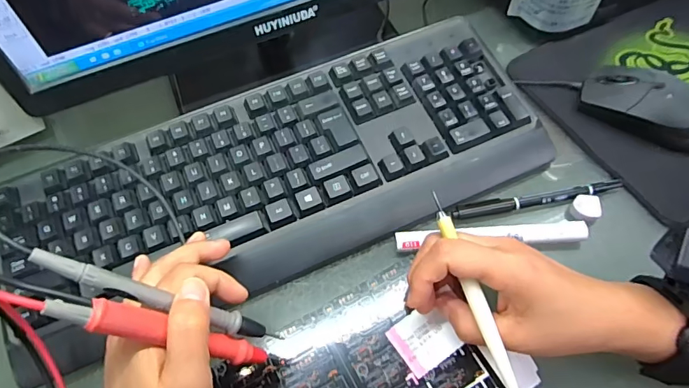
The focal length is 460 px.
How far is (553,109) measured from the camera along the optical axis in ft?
1.409

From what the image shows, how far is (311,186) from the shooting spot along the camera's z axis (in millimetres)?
363

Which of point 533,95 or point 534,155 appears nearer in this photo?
point 534,155

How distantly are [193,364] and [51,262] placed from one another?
84 millimetres

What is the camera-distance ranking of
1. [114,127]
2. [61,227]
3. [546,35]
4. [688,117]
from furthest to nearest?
[114,127], [546,35], [688,117], [61,227]

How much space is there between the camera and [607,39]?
0.471 m

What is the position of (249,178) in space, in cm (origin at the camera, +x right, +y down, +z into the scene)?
(-7.5, -1.2, 36.3)

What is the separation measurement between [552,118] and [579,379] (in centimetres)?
22.3

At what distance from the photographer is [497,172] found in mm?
392

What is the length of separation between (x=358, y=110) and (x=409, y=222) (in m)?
0.102

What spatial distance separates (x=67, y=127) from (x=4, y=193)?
0.230 metres

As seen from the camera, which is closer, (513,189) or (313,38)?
(513,189)

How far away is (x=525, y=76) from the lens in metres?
0.448

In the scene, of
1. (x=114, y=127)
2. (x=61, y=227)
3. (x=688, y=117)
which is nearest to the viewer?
(x=61, y=227)

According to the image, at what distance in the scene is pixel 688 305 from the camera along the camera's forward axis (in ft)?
0.900

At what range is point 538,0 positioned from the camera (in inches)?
17.35

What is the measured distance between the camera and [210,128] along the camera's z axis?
0.382m

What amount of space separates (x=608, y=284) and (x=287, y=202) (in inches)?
8.78

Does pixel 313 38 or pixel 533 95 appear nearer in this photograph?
pixel 533 95

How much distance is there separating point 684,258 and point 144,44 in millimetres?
394

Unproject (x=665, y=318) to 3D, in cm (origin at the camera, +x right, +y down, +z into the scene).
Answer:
(19.0, 7.4, 28.1)

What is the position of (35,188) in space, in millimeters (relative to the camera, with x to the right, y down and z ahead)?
(-244, -4, 360)

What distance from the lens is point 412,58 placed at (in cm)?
41.3
